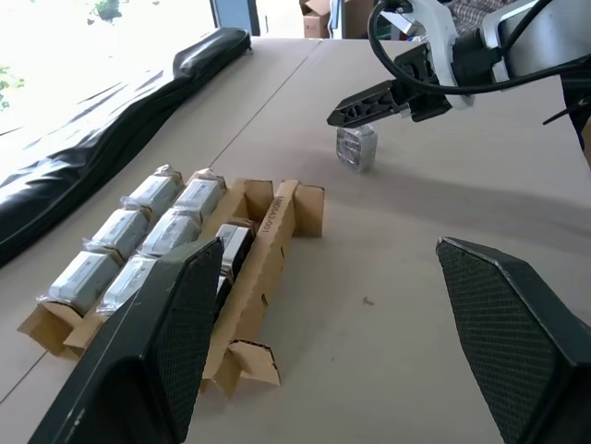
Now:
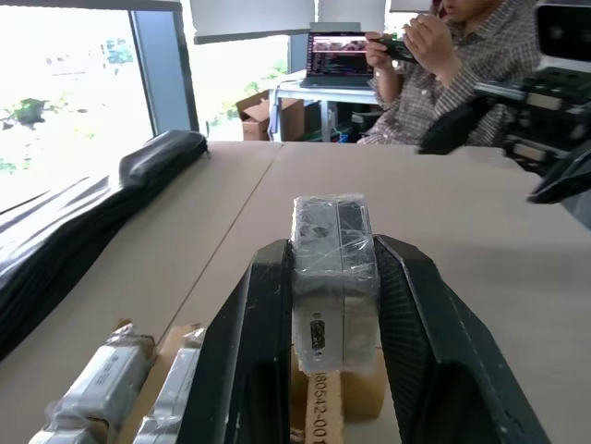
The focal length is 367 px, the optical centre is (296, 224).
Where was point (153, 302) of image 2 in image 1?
[191, 163]
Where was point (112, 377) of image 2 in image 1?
[154, 190]
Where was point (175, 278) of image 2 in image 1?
[208, 148]
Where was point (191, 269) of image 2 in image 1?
[220, 143]
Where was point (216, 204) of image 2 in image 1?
[249, 95]
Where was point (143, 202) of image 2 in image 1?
[191, 91]
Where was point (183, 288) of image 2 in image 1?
[212, 155]
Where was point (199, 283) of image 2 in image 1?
[224, 152]
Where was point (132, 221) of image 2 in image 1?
[182, 107]
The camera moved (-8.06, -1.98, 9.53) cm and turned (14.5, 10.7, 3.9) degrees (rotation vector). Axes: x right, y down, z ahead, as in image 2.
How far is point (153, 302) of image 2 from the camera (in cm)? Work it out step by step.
Same point in image 1: (191, 163)
Lens distortion: small
Corrected for the turn = (191, 163) rotated by (-14.5, -10.7, -3.9) degrees = (112, 266)
Shift in x = 112 − 153 = -41 px
Pixels from centre = 112 − 296 = -184 px
Depth = (focal length × move right − pixels from centre × move ahead) / shift = (367 × (-8.06) − (-184) × 9.53) / (-41) = (-2958.02 − (-1753.52)) / (-41) = -1204.5 / (-41) = 29.4 cm
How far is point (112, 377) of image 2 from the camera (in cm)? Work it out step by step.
Same point in image 1: (154, 190)
Lens distortion: small
Corrected for the turn = (154, 190) rotated by (-14.5, -10.7, -3.9) degrees = (66, 298)
Shift in y = 298 − 377 = -79 px
Pixels from centre = 298 − 224 = 74 px
Depth = (focal length × move down − pixels from centre × move ahead) / shift = (367 × (-1.98) − 74 × 9.53) / (-79) = (-726.66 − 705.22) / (-79) = -1431.88 / (-79) = 18.1 cm
